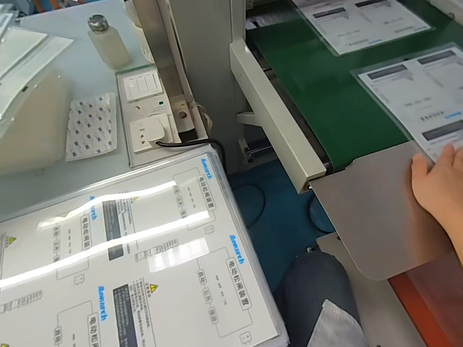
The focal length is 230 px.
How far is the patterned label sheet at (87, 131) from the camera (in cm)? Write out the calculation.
Endpoints: (90, 97), (90, 157)
Physical size: about 13.1 cm
Size in the image = 157 - 97 = 60 px
Distance from the camera = focal length * physical size / size in the image = 230 * 13.1 / 60 = 50.2 cm
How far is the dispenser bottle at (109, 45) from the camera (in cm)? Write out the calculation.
Endpoints: (92, 15), (122, 68)
Physical size: about 14.8 cm
Size in the image = sqrt((122 - 92)^2 + (68 - 15)^2) = 61 px
Distance from the camera = focal length * physical size / size in the image = 230 * 14.8 / 61 = 55.8 cm
